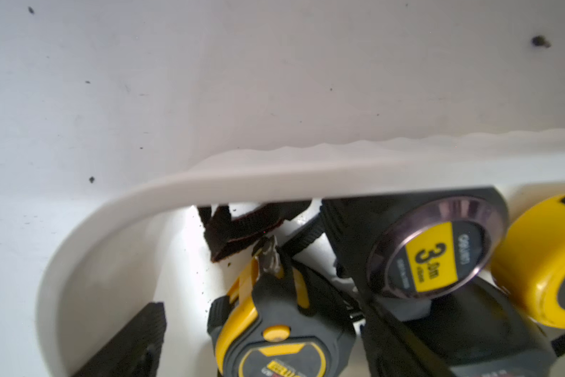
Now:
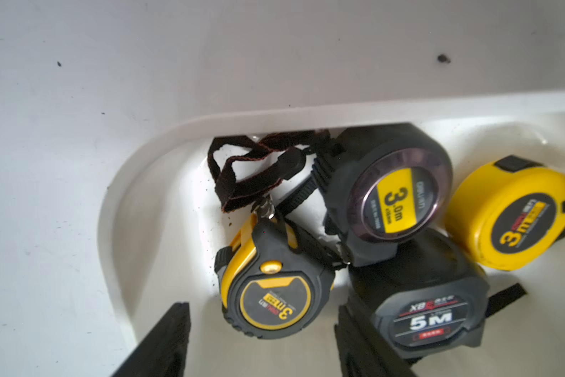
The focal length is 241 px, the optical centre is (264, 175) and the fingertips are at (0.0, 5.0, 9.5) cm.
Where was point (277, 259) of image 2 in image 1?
[284, 323]
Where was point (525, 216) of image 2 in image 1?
out of view
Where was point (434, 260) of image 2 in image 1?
[478, 320]
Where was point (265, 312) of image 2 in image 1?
out of view
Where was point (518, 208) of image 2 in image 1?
out of view
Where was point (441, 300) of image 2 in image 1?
[492, 375]
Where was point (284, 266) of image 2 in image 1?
[293, 330]
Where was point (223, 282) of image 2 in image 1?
[218, 346]
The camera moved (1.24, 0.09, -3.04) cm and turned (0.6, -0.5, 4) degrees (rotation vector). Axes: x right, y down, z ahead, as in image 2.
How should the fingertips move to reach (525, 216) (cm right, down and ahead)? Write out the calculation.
Same point in image 1: out of view, so can't triangulate
Estimated depth ~ 12.2 cm
Right of the camera ~ 13.3 cm
Down from the camera ~ 1.9 cm
Offset = (right, down, depth) - fingertips = (13.3, 1.9, 12.2) - (0.0, 5.0, 9.5) = (13.3, -3.1, 2.7) cm
Between the fingers? no
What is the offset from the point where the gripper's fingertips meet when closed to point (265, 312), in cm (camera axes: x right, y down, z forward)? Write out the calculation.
Same point in image 1: out of view, so can't triangulate
Estimated depth ~ 12.9 cm
Right of the camera ~ 0.1 cm
Down from the camera ~ 6.8 cm
Offset = (right, down, depth) - fingertips = (0.1, 6.8, 12.9) - (0.0, 5.0, 9.5) = (0.1, 1.8, 3.4) cm
Between the fingers? no
